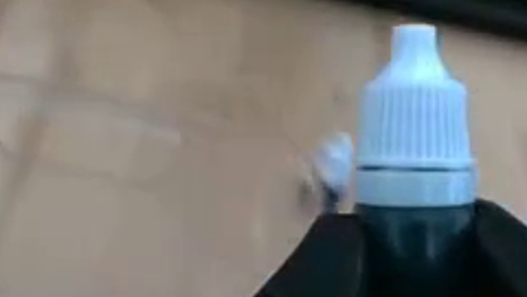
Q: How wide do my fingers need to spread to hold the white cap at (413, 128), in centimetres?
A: 1.6
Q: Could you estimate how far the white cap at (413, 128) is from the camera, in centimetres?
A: 10.1
